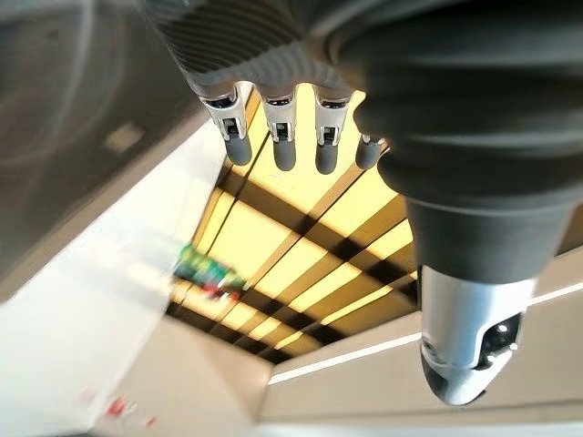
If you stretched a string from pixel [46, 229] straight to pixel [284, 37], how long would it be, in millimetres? Looks like 261 millimetres.
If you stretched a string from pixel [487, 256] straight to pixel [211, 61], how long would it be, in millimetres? Looks like 91 millimetres.
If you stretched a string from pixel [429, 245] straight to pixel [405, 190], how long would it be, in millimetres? Looks like 16 millimetres.
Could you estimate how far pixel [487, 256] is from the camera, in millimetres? Depth: 64 millimetres.
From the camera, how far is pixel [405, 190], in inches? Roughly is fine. 3 inches, roughly.
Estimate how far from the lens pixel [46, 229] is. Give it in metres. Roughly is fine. Close to 0.23 metres.
